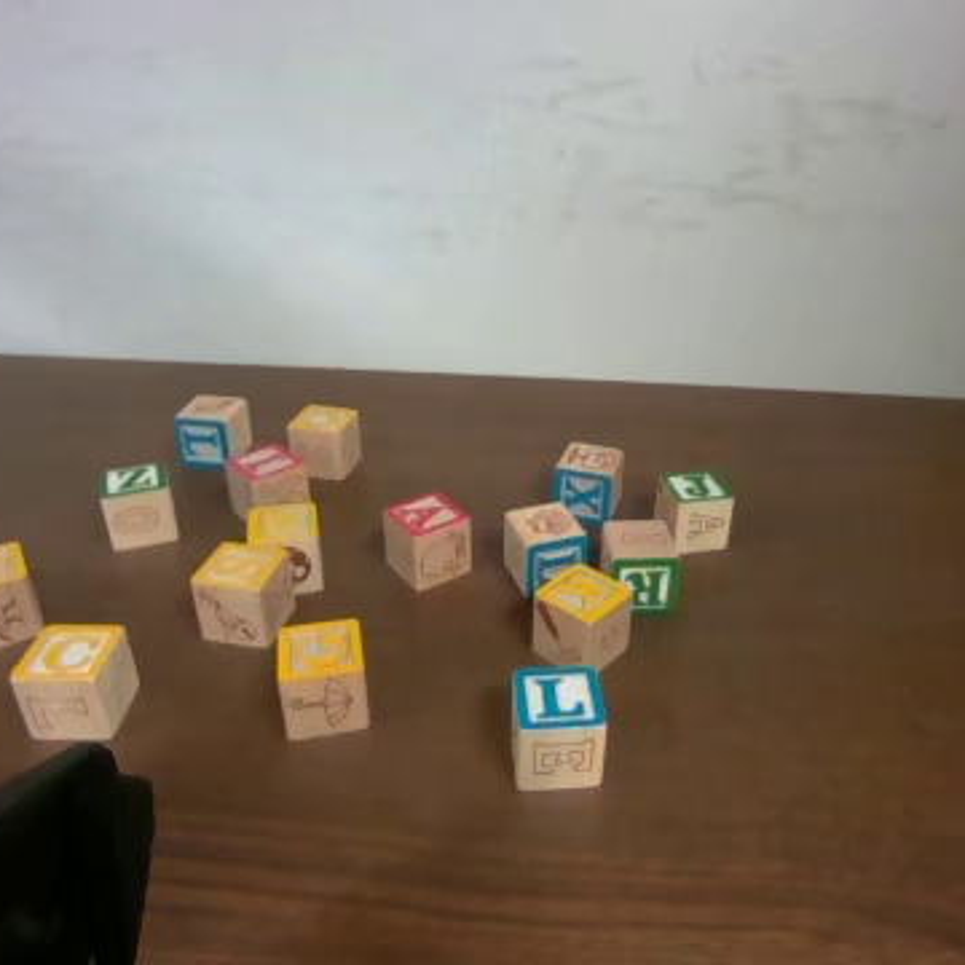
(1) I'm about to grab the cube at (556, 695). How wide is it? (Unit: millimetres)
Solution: About 32 mm
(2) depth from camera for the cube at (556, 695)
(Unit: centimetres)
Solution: About 30.9 cm
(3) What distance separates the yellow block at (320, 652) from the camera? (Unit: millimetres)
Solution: About 324 mm
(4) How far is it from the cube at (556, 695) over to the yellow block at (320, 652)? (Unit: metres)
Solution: About 0.090 m
